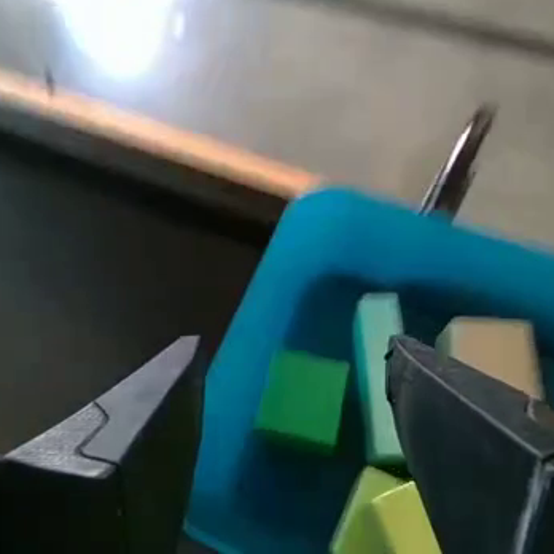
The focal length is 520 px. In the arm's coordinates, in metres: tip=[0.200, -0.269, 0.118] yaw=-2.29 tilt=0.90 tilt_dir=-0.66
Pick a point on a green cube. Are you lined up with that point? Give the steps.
Green cube: pixel (303, 400)
Going straight down, the gripper lands at: (302, 449)
Gap right in the picture ≈ 0.000 m
Gap up in the picture ≈ 0.016 m
Picture right, in the arm's axes = (cos(yaw), sin(yaw)) = (cos(-2.29), sin(-2.29)) = (-0.659, -0.752)
Picture up, in the arm's axes = (-sin(yaw), cos(yaw)) = (0.752, -0.659)
Move = gap right × picture right + gap up × picture up = 0.000 × (-0.659, -0.752) + 0.016 × (0.752, -0.659) = (0.012, -0.011) m
Target = tip + move = (0.200, -0.269) + (0.012, -0.011) = (0.212, -0.280) m
Length of the move = √(0.012² + (-0.011)²) = 0.016 m
Lined up (within 0.02 m)? 0.016 < 0.02, so yes
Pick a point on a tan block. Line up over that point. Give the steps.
Tan block: pixel (487, 352)
Going straight down, the gripper lands at: (302, 449)
Gap right in the picture ≈ 0.070 m
Gap up in the picture ≈ 0.031 m
Picture right, in the arm's axes = (cos(yaw), sin(yaw)) = (cos(-2.29), sin(-2.29)) = (-0.659, -0.752)
Picture up, in the arm's axes = (-sin(yaw), cos(yaw)) = (0.752, -0.659)
Move = gap right × picture right + gap up × picture up = 0.070 × (-0.659, -0.752) + 0.031 × (0.752, -0.659) = (-0.023, -0.073) m
Target = tip + move = (0.200, -0.269) + (-0.023, -0.073) = (0.177, -0.342) m
Length of the move = √((-0.023)² + (-0.073)²) = 0.077 m
Lined up before moving (within 0.02 m)? 0.077 ≥ 0.02, so no
